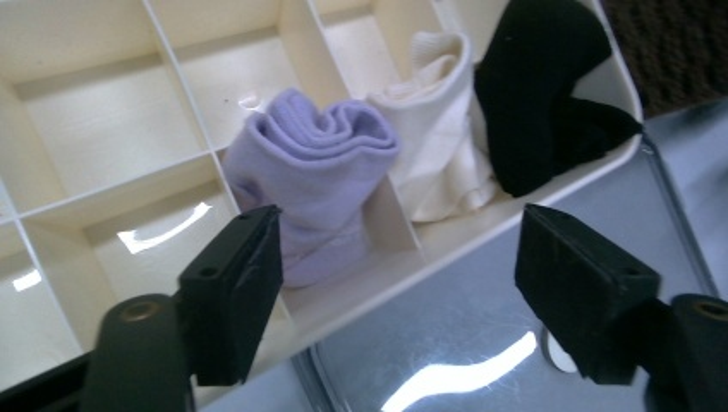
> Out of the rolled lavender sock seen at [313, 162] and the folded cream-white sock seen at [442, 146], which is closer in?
the rolled lavender sock
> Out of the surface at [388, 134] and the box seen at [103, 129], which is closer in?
the surface at [388, 134]
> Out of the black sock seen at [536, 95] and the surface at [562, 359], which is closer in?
the black sock seen at [536, 95]
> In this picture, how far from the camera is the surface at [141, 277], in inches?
6.2 in
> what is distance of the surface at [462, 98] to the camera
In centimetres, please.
14.9 cm
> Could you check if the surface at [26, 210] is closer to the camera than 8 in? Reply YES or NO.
YES
